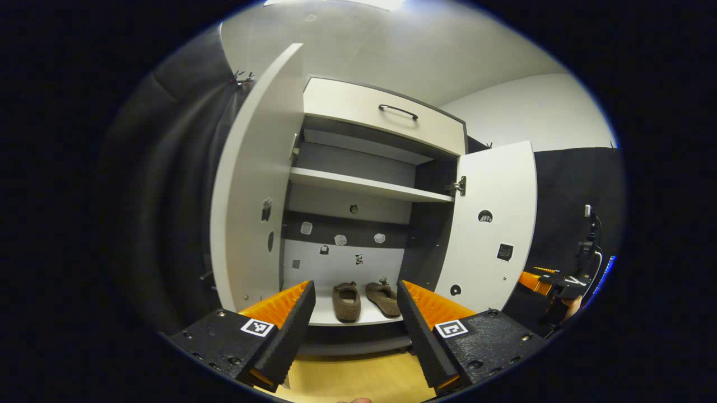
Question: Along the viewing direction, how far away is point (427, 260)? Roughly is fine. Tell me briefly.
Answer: Close to 56 cm.

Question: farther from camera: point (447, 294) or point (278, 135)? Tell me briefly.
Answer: The farther one is point (447, 294).

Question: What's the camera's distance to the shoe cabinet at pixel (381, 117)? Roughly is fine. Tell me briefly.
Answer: 41 cm or so.

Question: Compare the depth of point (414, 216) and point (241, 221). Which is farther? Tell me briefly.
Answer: Point (414, 216) is farther.

